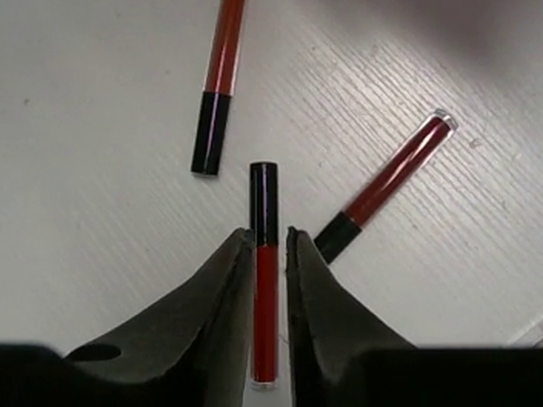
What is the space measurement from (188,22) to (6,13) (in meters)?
0.093

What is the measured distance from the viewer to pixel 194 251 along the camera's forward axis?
0.290m

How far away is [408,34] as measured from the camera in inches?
11.07

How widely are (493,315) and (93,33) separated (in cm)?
23.5

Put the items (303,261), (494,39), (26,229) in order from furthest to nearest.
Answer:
1. (26,229)
2. (494,39)
3. (303,261)

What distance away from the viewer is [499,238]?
27.6 centimetres

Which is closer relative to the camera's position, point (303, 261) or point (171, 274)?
point (303, 261)

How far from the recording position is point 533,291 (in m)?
0.275

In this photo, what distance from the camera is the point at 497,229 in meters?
0.276

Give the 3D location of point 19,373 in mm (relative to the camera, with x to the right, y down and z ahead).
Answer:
(-14, 10, 35)

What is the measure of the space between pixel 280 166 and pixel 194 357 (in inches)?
8.45

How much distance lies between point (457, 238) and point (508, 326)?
46 mm

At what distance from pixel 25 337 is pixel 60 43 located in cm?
14.5

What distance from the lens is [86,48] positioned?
0.297 m

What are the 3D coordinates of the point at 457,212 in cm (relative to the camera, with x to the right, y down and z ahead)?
(8.7, 0.4, 27.8)

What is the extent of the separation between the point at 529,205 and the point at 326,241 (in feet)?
0.315

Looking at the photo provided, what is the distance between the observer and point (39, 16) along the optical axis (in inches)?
11.78

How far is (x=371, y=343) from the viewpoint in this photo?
0.269ft

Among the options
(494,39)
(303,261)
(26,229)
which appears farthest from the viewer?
(26,229)

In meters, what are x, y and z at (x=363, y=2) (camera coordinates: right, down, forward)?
(0.044, -0.097, 0.283)

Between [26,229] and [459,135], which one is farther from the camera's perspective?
[26,229]

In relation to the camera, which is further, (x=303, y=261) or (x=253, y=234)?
(x=253, y=234)

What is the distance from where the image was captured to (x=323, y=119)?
0.935 ft
